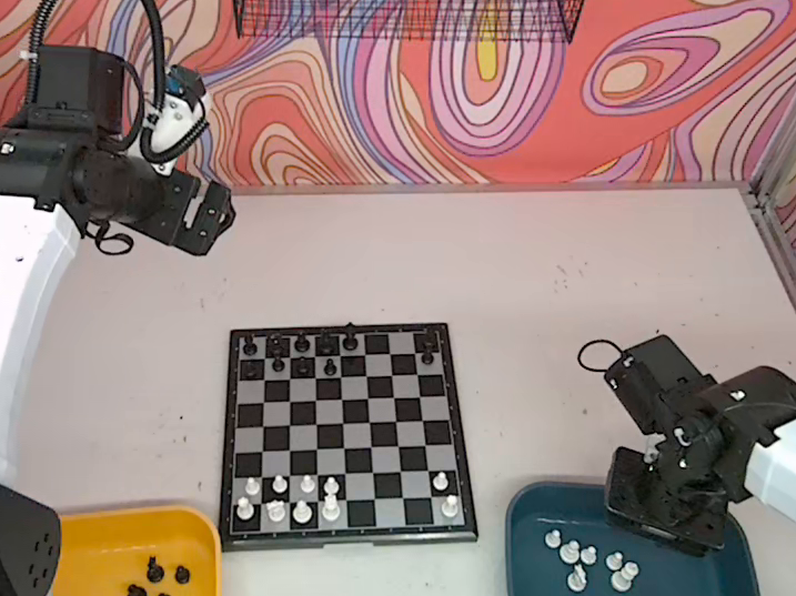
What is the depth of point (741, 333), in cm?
108.2
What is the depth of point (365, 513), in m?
0.897
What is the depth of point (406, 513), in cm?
89.7
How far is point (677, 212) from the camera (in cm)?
128.2
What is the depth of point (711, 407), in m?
0.576
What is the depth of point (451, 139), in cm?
122.6
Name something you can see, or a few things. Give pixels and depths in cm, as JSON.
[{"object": "black white chess board", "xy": [335, 435], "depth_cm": 95.6}]
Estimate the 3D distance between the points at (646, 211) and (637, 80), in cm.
22.8
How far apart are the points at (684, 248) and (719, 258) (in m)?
0.052
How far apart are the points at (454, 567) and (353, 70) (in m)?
0.655
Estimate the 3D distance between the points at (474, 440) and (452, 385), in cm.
7.5
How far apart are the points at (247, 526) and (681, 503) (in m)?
0.448
